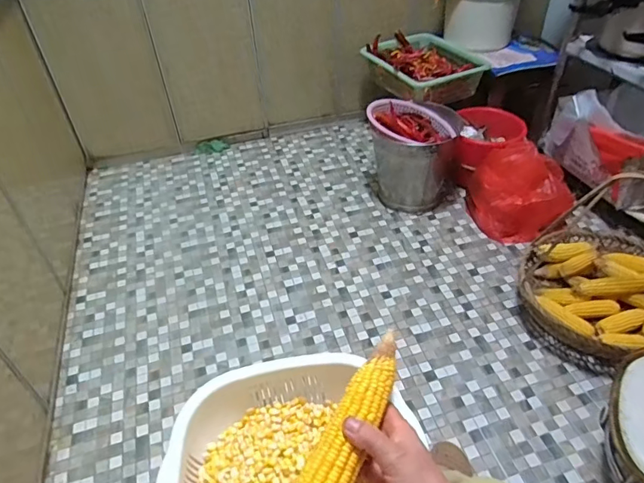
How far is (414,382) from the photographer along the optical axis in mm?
1221

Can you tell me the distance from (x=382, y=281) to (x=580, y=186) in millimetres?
764

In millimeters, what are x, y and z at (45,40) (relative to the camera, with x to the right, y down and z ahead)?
(-917, -667, 1608)

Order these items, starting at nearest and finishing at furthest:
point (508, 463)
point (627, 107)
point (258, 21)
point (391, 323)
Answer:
point (508, 463) < point (391, 323) < point (627, 107) < point (258, 21)

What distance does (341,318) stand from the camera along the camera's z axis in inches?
54.27

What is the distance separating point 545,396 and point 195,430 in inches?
33.13

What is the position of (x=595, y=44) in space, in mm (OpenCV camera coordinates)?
(886, -639, 1518)

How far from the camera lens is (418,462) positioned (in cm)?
43.3

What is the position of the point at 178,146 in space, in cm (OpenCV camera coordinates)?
(-58.9, -39.0, 197.7)

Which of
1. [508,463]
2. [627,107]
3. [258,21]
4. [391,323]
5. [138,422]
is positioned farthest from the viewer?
[258,21]

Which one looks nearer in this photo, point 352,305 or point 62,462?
point 62,462

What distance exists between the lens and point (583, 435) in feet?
3.554

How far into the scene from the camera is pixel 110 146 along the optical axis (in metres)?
1.913

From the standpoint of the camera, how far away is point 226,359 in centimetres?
129.1

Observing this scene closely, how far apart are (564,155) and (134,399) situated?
1544 millimetres

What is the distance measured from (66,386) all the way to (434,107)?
136.4 cm

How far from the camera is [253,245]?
5.258 ft

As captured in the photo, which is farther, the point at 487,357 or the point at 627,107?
the point at 627,107

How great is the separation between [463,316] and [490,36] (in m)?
1.080

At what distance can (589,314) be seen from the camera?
128.6 centimetres

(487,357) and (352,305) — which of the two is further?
(352,305)

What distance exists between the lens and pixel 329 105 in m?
2.085

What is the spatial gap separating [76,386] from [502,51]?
1749 millimetres
